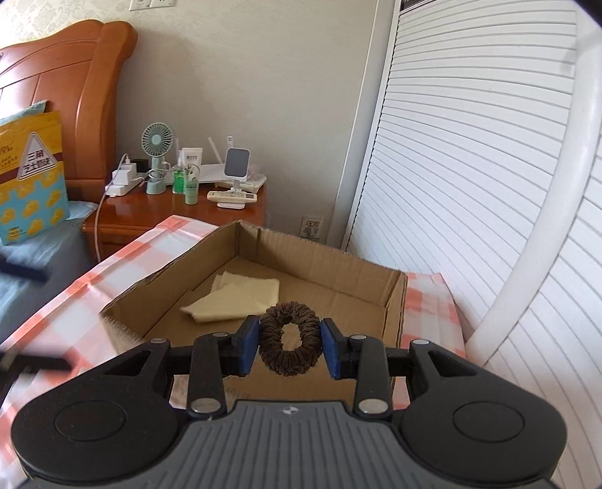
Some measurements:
(1) the depth at the spot at 389,35?
A) 0.736 meters B) 0.190 meters C) 0.374 meters D) 1.448 meters
Solution: A
(2) Where along the depth axis is the spot at 112,310, counting from the camera?
A) 0.214 meters B) 0.078 meters C) 0.047 meters D) 0.129 meters
Solution: A
(3) Looking at this photo, what's the depth of the spot at 174,109?
A) 0.827 meters B) 1.472 meters
Solution: A
(4) Camera-wise, the spot at 259,91 or the spot at 154,356, which is closer?
A) the spot at 259,91 B) the spot at 154,356
Solution: B
